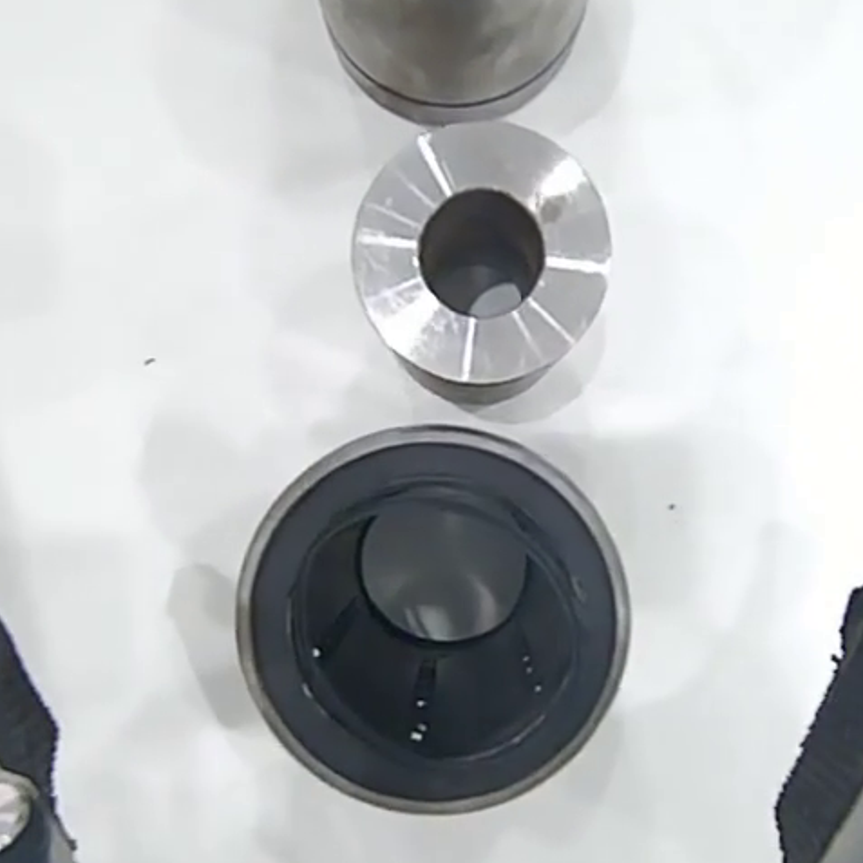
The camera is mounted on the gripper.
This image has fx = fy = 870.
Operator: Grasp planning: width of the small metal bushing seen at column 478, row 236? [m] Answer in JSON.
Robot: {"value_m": 0.037}
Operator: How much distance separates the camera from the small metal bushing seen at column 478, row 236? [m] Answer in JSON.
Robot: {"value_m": 0.128}
